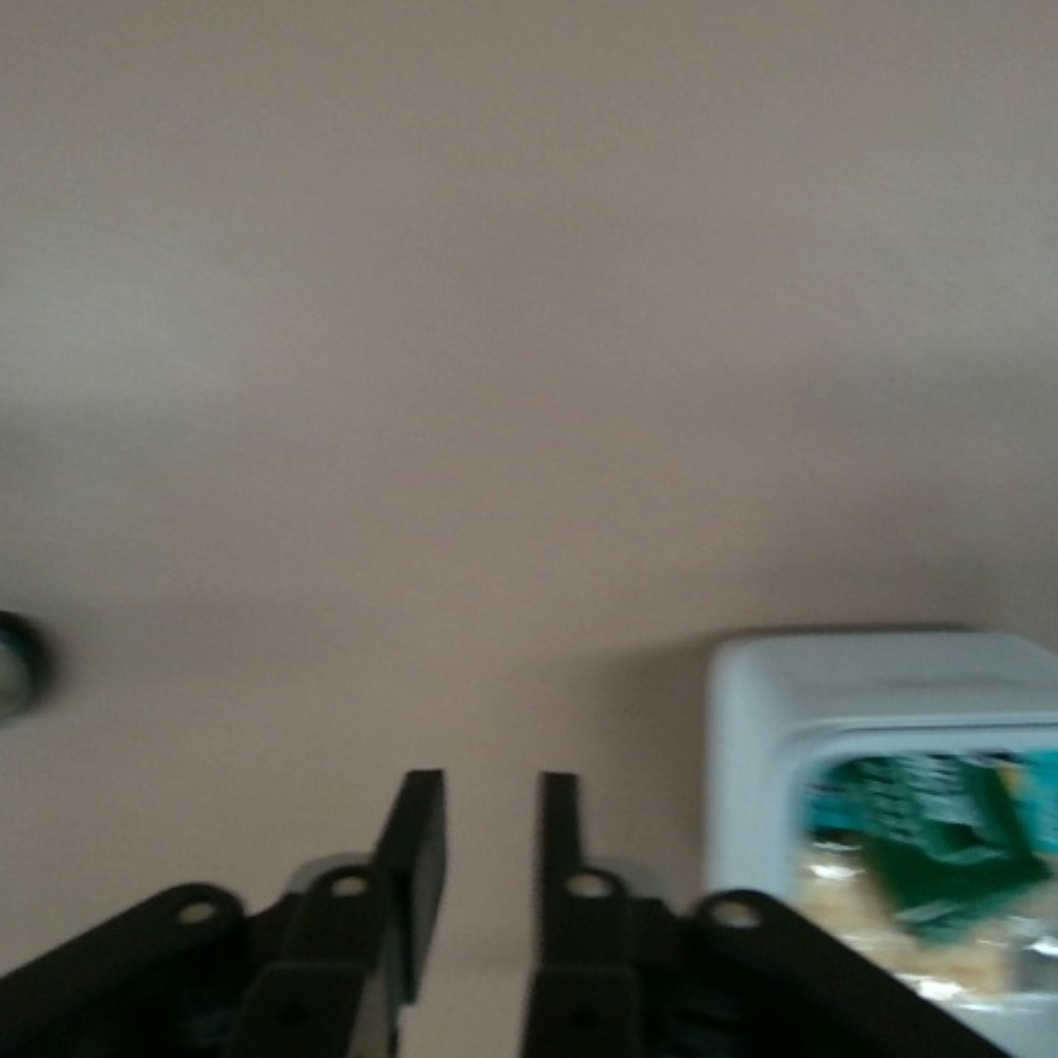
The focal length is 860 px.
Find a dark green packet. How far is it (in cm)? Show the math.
Location: (950, 857)
Opposite edges: (872, 867), (1010, 797)
Span in pixels = sqrt((1010 - 872)^2 + (867 - 797)^2) = 155 px
Actual span: about 5.2 cm
Depth = focal length * actual span / span in pixels = 860 * 5.2 / 155 = 28.9 cm
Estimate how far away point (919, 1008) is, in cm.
9.3
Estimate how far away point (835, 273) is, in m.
0.355
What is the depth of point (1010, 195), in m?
0.348
